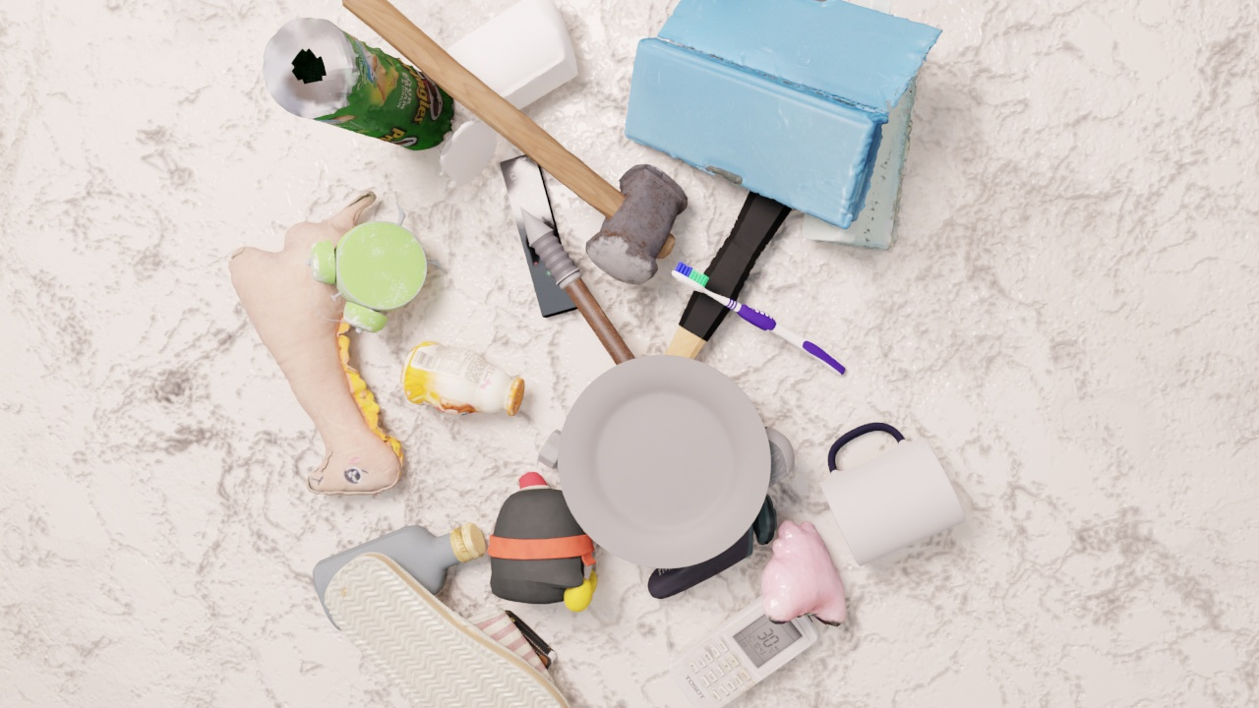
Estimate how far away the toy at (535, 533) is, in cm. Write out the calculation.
Edges: (537, 472), (537, 604)
Actual size across the view ≈ 11.9 cm
Size in pixels = 604 − 472 = 132 px
Focal length ≈ 900 px
Distance = focal length × actual size / size in pixels = 900 × 11.9 / 132 = 81.1 cm
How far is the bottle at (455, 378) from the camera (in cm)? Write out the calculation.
Edges: (403, 368), (523, 398)
Actual size across the view ≈ 11.4 cm
Size in pixels = √((523 − 403)² + (398 − 368)²) = 124 px
Distance = focal length × actual size / size in pixels = 900 × 11.4 / 124 = 82.7 cm
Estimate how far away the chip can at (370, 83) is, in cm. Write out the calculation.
Edges: (267, 43), (444, 139)
Actual size across the view ≈ 16.5 cm
Size in pixels = √((444 − 267)² + (139 − 43)²) = 201 px
Distance = focal length × actual size / size in pixels = 900 × 16.5 / 201 = 73.9 cm
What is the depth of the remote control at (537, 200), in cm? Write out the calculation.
Edges: (518, 156), (561, 314)
Actual size across the view ≈ 15.2 cm
Size in pixels = √((561 − 518)² + (314 − 156)²) = 164 px
Distance = focal length × actual size / size in pixels = 900 × 15.2 / 164 = 83.4 cm
